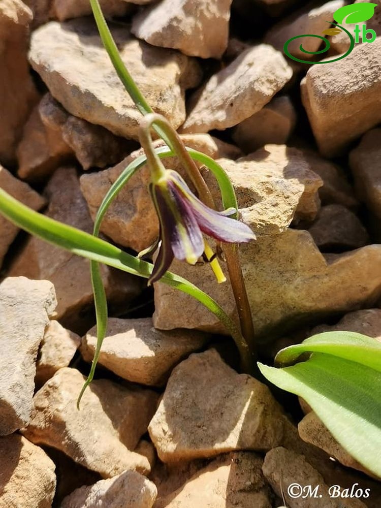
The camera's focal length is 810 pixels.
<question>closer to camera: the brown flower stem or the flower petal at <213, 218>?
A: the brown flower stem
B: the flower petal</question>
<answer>B</answer>
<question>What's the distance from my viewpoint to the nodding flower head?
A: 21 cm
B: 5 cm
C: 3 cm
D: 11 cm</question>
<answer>A</answer>
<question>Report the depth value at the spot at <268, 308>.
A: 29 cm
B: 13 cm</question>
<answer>A</answer>
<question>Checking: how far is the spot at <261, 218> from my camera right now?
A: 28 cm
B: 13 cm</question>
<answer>A</answer>
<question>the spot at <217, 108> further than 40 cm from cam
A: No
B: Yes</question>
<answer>A</answer>
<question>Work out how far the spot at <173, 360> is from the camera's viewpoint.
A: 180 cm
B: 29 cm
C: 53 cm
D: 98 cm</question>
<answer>B</answer>
